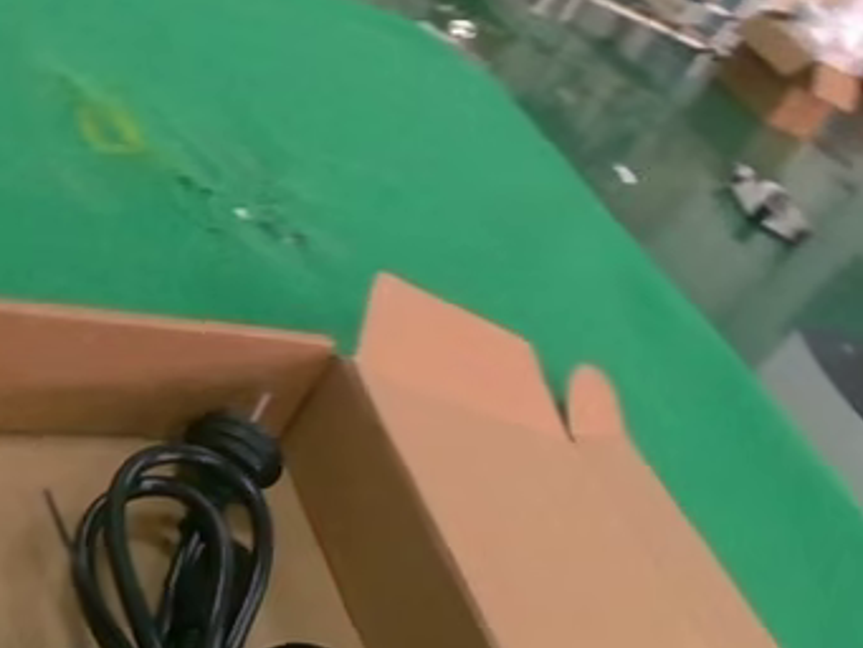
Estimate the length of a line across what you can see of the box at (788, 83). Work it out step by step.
Physical size ≈ 57.9 cm
Endpoints: (739, 47), (830, 115)
Size in pixels = √((830 - 739)² + (115 - 47)²) = 114 px
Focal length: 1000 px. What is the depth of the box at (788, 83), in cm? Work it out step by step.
Depth = focal length × physical size / size in pixels = 1000 × 57.9 / 114 = 507.9 cm
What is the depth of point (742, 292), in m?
3.084
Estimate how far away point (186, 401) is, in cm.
35.7
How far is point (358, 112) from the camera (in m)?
0.689
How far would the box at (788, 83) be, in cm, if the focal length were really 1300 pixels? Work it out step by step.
Depth = focal length × physical size / size in pixels = 1300 × 57.9 / 114 = 660.3 cm
